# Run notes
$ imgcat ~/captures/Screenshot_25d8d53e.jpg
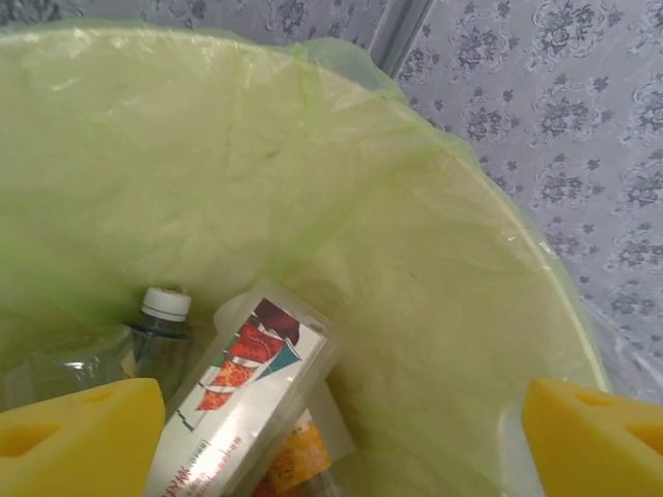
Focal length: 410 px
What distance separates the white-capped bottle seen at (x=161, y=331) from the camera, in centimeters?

About 28.6 cm

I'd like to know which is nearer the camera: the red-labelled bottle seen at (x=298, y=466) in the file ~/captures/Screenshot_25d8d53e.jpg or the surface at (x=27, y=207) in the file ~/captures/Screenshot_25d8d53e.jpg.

The surface at (x=27, y=207) in the file ~/captures/Screenshot_25d8d53e.jpg

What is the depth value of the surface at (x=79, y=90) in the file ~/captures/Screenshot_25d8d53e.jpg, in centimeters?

About 14.1 cm

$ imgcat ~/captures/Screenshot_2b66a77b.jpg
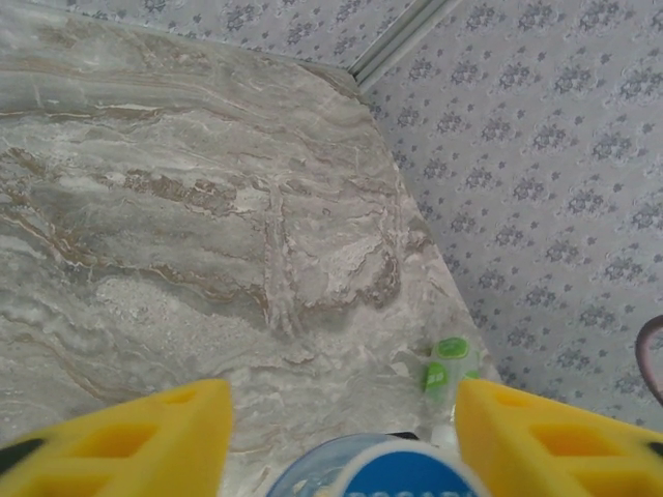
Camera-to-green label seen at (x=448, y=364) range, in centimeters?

About 54.1 cm

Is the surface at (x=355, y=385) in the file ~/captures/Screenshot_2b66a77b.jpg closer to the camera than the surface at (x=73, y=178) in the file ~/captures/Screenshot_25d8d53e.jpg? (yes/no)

No

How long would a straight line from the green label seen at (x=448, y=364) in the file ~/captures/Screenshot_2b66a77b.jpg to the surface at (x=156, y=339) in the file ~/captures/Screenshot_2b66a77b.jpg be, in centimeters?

About 36.7 cm

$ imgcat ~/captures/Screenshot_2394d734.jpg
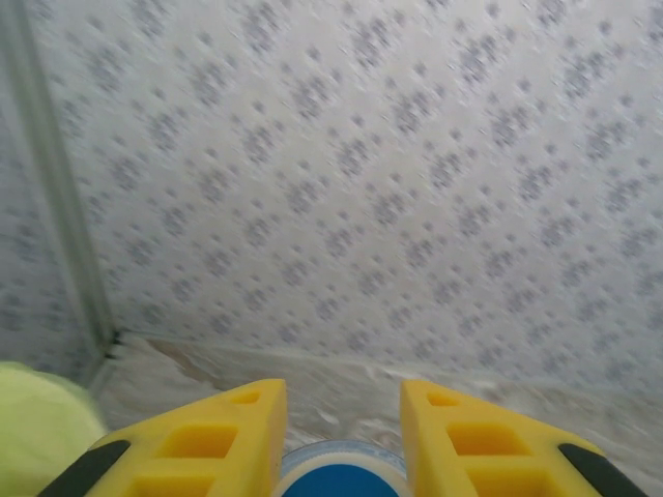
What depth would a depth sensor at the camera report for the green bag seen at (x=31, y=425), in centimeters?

About 30.0 cm

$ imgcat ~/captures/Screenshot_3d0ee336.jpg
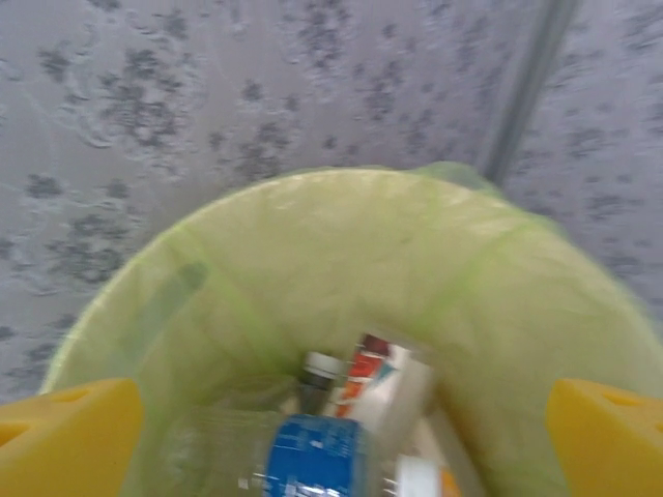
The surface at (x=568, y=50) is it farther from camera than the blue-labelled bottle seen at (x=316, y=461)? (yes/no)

Yes

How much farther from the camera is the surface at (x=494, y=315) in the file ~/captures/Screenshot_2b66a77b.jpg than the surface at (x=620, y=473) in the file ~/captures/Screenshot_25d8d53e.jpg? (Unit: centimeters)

68.7 cm

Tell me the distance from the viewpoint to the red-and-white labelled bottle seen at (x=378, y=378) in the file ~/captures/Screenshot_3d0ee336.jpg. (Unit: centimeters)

About 27.9 cm

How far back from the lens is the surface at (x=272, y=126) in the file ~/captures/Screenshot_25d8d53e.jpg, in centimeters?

About 17.5 cm

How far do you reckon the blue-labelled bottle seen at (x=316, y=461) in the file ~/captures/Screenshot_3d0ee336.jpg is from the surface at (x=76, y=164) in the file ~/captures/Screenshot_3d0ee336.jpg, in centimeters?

About 18.9 cm

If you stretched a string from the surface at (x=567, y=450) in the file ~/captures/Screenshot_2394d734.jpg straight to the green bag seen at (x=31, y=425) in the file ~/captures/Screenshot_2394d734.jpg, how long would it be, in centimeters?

About 36.9 cm

